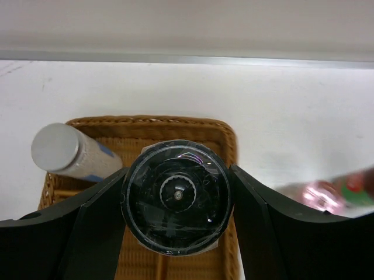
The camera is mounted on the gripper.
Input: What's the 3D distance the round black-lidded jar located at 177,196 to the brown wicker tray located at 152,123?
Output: 26.3 cm
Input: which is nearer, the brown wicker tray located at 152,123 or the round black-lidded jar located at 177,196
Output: the round black-lidded jar
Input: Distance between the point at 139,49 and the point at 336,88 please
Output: 40.3 cm
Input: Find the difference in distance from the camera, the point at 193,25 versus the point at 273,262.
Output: 34.2 cm
